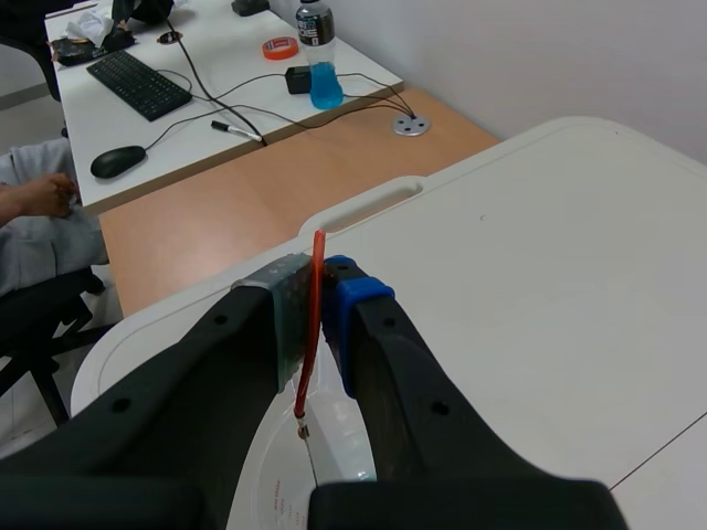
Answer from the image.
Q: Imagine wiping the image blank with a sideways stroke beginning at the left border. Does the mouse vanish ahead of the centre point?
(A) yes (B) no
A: A
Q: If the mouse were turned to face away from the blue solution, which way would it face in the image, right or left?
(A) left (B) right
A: A
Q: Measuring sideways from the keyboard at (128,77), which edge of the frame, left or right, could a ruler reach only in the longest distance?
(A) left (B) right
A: B
